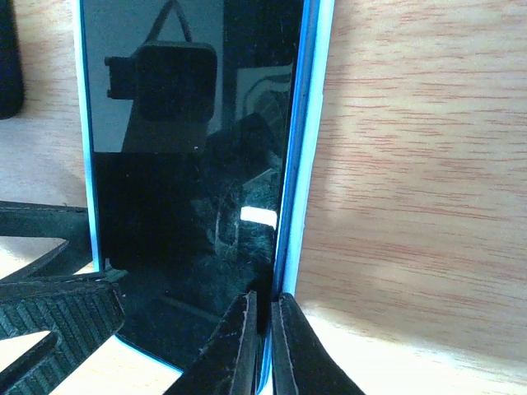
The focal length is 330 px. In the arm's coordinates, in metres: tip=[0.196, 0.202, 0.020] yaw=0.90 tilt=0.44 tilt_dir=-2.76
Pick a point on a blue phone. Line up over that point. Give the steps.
Blue phone: at (200, 92)
Where the gripper would land: (264, 308)
Offset right in the picture ≈ -0.017 m
Offset up in the picture ≈ 0.062 m
Picture right, in the arm's axes = (cos(yaw), sin(yaw)) = (cos(0.90), sin(0.90)) = (0.622, 0.783)
Picture up, in the arm's axes = (-sin(yaw), cos(yaw)) = (-0.783, 0.622)
Move = offset right * picture right + offset up * picture up = -0.017 * (0.622, 0.783) + 0.062 * (-0.783, 0.622) = (-0.059, 0.025) m
New position = tip + move = (0.196, 0.202) + (-0.059, 0.025) = (0.137, 0.227) m
Length of the move = sqrt((-0.059)^2 + 0.025^2) = 0.064 m
Already lined up (within 0.02 m)? 0.064 >= 0.02, so no
